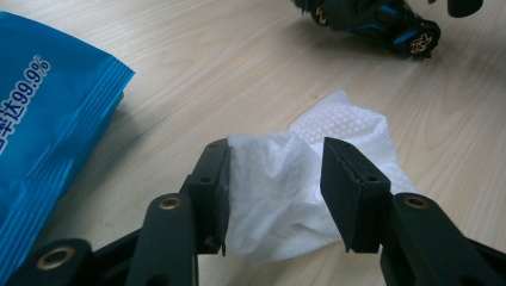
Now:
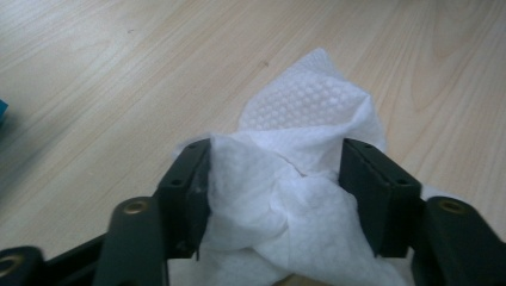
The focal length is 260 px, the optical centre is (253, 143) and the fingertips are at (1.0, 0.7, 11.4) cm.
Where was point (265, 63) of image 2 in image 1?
[315, 96]
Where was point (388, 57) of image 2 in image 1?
[408, 107]
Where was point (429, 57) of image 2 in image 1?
[439, 112]
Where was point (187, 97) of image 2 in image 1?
[255, 112]
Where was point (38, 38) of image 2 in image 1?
[140, 49]
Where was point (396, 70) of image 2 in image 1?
[414, 117]
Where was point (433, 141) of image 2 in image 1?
[440, 173]
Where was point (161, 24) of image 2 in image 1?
[234, 54]
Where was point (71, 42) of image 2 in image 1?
[164, 56]
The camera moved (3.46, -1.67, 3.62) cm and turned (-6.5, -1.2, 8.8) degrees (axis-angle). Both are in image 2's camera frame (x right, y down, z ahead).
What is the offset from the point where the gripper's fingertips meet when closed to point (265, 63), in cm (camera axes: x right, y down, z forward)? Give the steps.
Same point in image 1: (315, 96)
Lens distortion: small
Corrected for the turn = (315, 96) rotated by (6.5, 1.2, -8.8) degrees = (312, 55)
Parallax in x = 312 - 265 = 47 px
Pixels from centre = 312 - 253 = 59 px
Depth = (focal length · move right - pixels from centre · move ahead) / parallax = (260 · 3.46 - 59 · 3.62) / 47 = (899.6 - 213.58) / 47 = 686.02 / 47 = 14.6 cm
Right of the camera = (x - centre x) · depth / focal length = (265 - 253) · 14.6 / 260 = 0.7 cm
Down from the camera = (y - centre y) · depth / focal length = (63 - 143) · 14.6 / 260 = -4.5 cm
Offset = (right, down, depth) - fingertips = (0.7, -4.5, 14.6) - (1.0, 0.7, 11.4) = (-0.3, -5.2, 3.2) cm
Between the fingers? no
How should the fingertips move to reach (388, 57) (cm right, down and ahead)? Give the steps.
Same point in image 1: (408, 107)
Lens distortion: small
Corrected for the turn = (408, 107) rotated by (6.5, 1.2, -8.8) degrees = (410, 51)
Parallax in x = 410 - 388 = 22 px
Pixels from centre = 410 - 253 = 157 px
Depth = (focal length · move right - pixels from centre · move ahead) / parallax = (260 · 3.46 - 157 · 3.62) / 22 = (899.6 - 568.34) / 22 = 331.26 / 22 = 15.1 cm
Right of the camera = (x - centre x) · depth / focal length = (388 - 253) · 15.1 / 260 = 7.8 cm
Down from the camera = (y - centre y) · depth / focal length = (57 - 143) · 15.1 / 260 = -5.0 cm
Offset = (right, down, depth) - fingertips = (7.8, -5.0, 15.1) - (1.0, 0.7, 11.4) = (6.8, -5.7, 3.7) cm
Between the fingers? no
